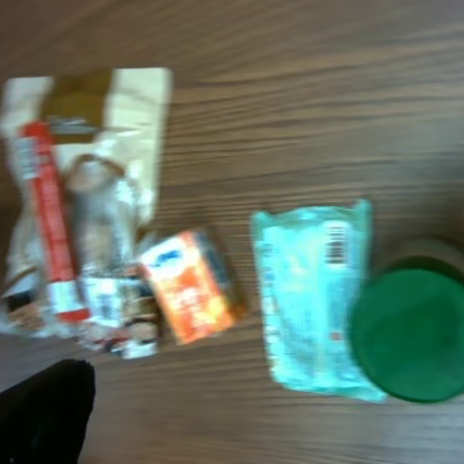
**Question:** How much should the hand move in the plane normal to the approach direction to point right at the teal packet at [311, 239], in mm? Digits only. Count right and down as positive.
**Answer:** (10, 46)

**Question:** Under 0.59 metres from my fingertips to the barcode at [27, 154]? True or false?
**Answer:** true

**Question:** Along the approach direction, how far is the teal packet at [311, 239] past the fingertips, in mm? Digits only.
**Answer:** 171

